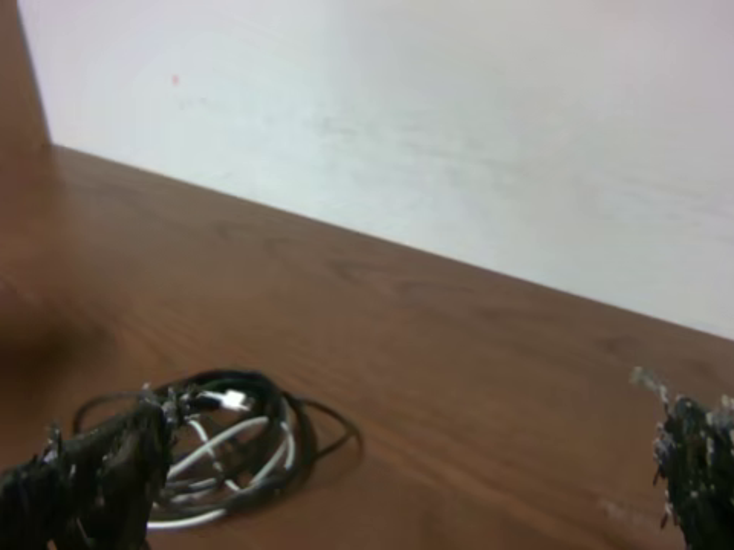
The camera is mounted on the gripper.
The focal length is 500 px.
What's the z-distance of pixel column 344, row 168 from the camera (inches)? 27.6
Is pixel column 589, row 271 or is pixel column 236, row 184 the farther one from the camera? pixel column 236, row 184
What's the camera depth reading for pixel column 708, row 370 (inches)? 19.1
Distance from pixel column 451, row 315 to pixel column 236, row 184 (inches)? 17.4
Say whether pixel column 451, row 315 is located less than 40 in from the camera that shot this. Yes
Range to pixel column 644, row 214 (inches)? 21.1
